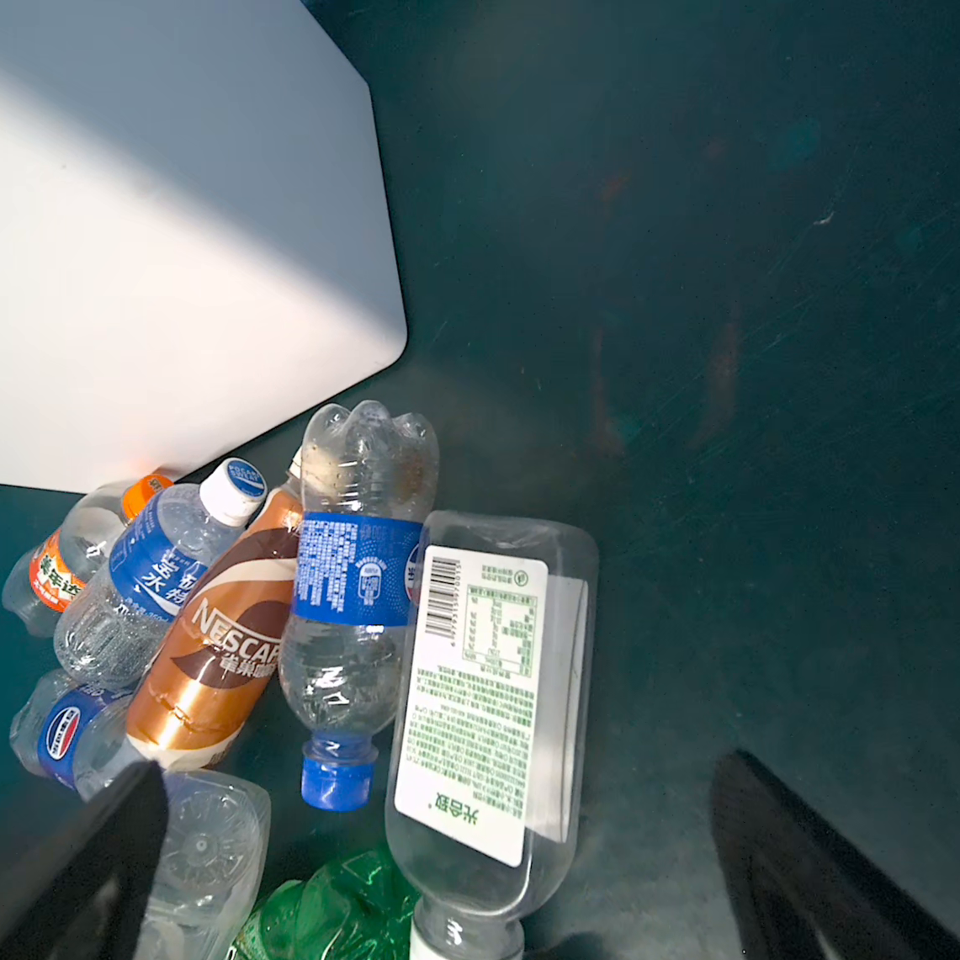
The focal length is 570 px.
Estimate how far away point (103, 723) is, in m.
0.315
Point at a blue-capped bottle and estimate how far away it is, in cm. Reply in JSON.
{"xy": [368, 464], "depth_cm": 23.8}
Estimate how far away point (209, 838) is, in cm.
25.6
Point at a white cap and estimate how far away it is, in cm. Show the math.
Location: (234, 489)
Opposite edges: (213, 516), (253, 467)
Size in the image = sqrt((253 - 213)**2 + (516 - 467)**2) = 63 px
Physical size ~ 3.3 cm
Distance from the camera = focal length * physical size / size in the image = 570 * 3.3 / 63 = 29.9 cm
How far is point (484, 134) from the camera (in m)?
0.306
